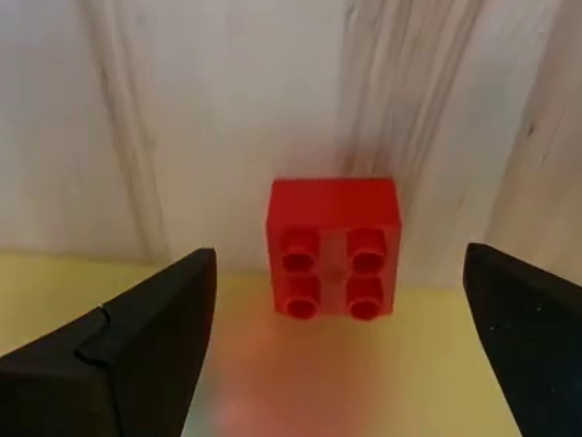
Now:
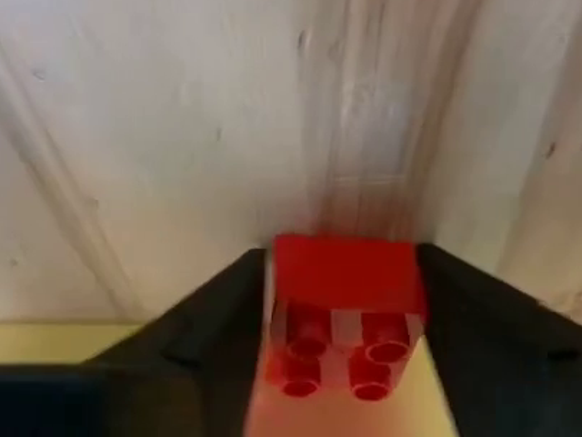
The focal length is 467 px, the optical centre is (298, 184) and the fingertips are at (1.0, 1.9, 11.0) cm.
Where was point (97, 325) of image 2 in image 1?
[119, 264]
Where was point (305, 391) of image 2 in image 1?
[306, 313]
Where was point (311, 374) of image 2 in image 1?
[310, 292]
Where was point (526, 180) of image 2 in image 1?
[510, 157]
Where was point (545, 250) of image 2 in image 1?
[523, 225]
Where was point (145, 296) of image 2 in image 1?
[173, 240]
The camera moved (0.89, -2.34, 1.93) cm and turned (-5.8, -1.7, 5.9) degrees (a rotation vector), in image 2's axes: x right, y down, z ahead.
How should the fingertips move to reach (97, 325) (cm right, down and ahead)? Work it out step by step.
Match in image 1: (119, 264)
Lens distortion: small
Corrected for the turn = (119, 264) rotated by (5.8, 1.7, -5.9) degrees = (144, 232)
Parallax in y = 232 - 325 = -93 px
Pixels from centre = 232 - 184 = 48 px
Depth = (focal length × move down - pixels from centre × move ahead) / parallax = (467 × (-2.34) - 48 × 1.93) / (-93) = (-1092.78 - 92.64) / (-93) = -1185.42 / (-93) = 12.7 cm
Right of the camera = (x - centre x) × depth / focal length = (97 - 298) × 12.7 / 467 = -5.5 cm
Down from the camera = (y - centre y) × depth / focal length = (325 - 184) × 12.7 / 467 = 3.8 cm
Offset = (right, down, depth) - fingertips = (-5.5, 3.8, 12.7) - (1.0, 1.9, 11.0) = (-6.5, 1.9, 1.7) cm
Between the fingers? no
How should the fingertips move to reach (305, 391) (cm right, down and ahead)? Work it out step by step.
Match in image 1: (306, 313)
Lens distortion: small
Corrected for the turn = (306, 313) rotated by (5.8, 1.7, -5.9) degrees = (330, 261)
Parallax in y = 261 - 391 = -130 px
Pixels from centre = 261 - 184 = 77 px
Depth = (focal length × move down - pixels from centre × move ahead) / parallax = (467 × (-2.34) - 77 × 1.93) / (-130) = (-1092.78 - 148.61) / (-130) = -1241.39 / (-130) = 9.5 cm
Right of the camera = (x - centre x) × depth / focal length = (305 - 298) × 9.5 / 467 = 0.1 cm
Down from the camera = (y - centre y) × depth / focal length = (391 - 184) × 9.5 / 467 = 4.2 cm
Offset = (right, down, depth) - fingertips = (0.1, 4.2, 9.5) - (1.0, 1.9, 11.0) = (-0.9, 2.3, -1.5) cm
Between the fingers? maybe
